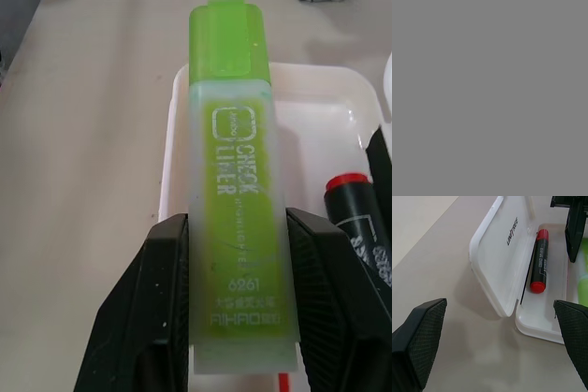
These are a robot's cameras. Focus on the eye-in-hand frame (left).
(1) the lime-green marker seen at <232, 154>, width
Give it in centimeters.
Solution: Probably around 2.3 centimeters.
